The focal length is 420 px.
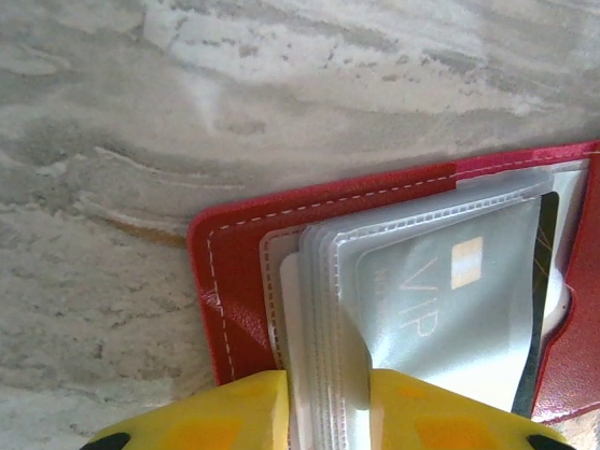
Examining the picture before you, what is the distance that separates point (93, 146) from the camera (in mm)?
66

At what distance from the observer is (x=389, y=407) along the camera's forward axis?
70 millimetres

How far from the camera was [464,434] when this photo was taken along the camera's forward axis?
0.067 m

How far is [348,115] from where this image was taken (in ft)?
0.263

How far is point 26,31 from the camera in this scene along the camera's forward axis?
5.8 centimetres

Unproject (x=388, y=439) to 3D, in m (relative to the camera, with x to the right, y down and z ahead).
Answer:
(0.013, 0.033, 0.062)

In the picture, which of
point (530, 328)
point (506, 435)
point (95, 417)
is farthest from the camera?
point (530, 328)

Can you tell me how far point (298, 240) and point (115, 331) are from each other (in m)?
0.037

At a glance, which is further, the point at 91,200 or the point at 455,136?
the point at 455,136

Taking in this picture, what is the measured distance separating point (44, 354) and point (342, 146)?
0.214ft

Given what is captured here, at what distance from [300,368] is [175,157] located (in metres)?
0.050

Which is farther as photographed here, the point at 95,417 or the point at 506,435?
the point at 95,417

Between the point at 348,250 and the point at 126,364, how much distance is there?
48 millimetres

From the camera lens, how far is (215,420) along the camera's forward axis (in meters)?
0.070

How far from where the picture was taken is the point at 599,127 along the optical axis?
0.109 m

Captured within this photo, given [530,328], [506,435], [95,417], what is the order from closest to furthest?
[506,435], [95,417], [530,328]

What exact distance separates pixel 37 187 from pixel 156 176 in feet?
0.056

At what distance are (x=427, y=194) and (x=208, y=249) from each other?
4.7cm

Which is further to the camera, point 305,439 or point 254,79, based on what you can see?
point 305,439

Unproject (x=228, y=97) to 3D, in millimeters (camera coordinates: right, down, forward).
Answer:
(-12, -21, 71)

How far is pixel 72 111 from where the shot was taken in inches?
2.49

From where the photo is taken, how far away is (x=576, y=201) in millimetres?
110

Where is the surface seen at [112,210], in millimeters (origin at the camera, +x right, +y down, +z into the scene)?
(-31, -2, 70)
